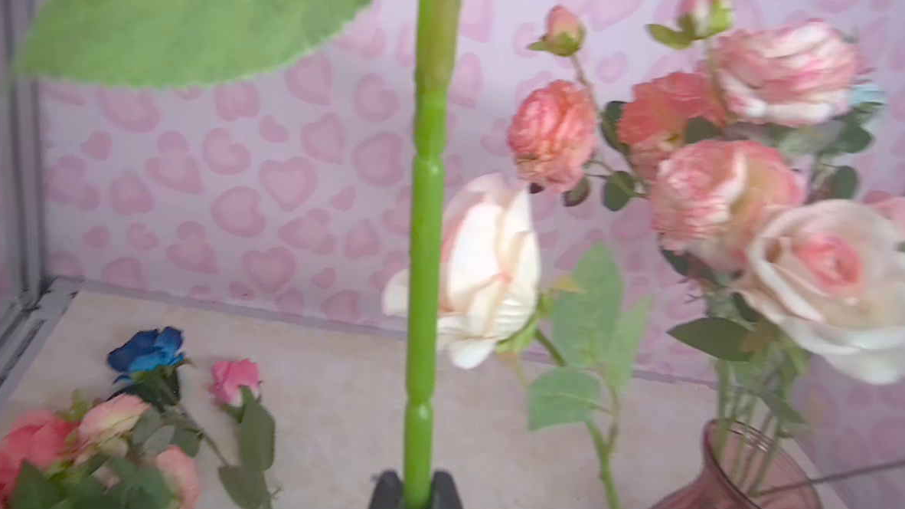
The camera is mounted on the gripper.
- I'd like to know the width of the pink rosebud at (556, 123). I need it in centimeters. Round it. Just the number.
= 6
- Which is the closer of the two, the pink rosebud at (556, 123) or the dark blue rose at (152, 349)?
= pink rosebud
